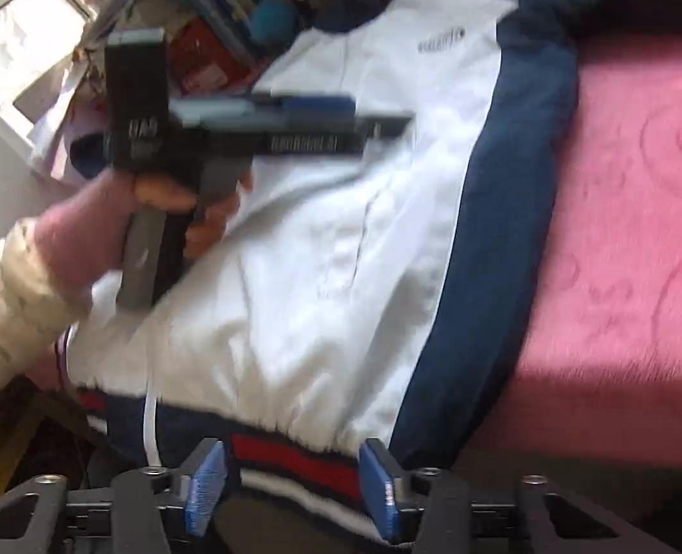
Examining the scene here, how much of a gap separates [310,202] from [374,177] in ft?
0.132

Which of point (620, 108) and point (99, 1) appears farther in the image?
point (99, 1)

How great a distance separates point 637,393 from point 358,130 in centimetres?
20.9

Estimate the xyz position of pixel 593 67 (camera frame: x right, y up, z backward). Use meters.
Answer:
(0.170, 0.144, -0.270)

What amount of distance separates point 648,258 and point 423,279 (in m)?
0.096

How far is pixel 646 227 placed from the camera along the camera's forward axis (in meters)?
0.176

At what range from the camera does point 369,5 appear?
22.24 inches

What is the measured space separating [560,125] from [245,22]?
2.198ft

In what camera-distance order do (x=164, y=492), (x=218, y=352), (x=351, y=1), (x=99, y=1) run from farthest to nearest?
(x=99, y=1)
(x=351, y=1)
(x=218, y=352)
(x=164, y=492)

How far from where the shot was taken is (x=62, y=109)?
33.42 inches

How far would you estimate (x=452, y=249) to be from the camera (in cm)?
19.6

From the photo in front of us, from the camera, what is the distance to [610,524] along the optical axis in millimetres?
67

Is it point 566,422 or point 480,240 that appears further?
point 480,240

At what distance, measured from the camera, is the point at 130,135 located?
0.228 m

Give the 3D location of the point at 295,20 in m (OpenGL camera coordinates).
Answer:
(-0.062, 0.409, -0.687)

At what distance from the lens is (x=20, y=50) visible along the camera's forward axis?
0.803 m

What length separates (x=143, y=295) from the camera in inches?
10.97

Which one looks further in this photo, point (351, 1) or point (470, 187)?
point (351, 1)

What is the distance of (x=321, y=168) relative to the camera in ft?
0.967

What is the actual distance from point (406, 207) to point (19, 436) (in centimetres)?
110.5

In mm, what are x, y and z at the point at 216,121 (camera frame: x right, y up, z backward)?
(-64, 85, -245)

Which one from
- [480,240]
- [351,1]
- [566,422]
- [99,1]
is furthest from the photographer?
[99,1]

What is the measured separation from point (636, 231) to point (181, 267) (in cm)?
24.8
